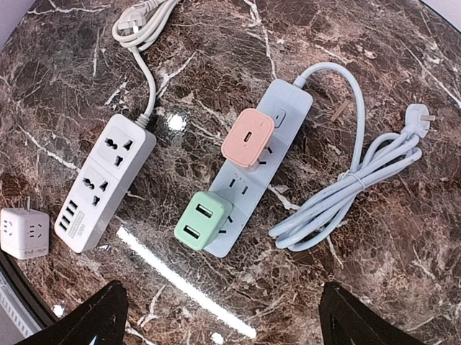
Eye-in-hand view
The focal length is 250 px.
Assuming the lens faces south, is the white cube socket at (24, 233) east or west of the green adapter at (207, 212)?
East.
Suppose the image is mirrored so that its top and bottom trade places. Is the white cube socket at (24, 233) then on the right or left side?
Left.
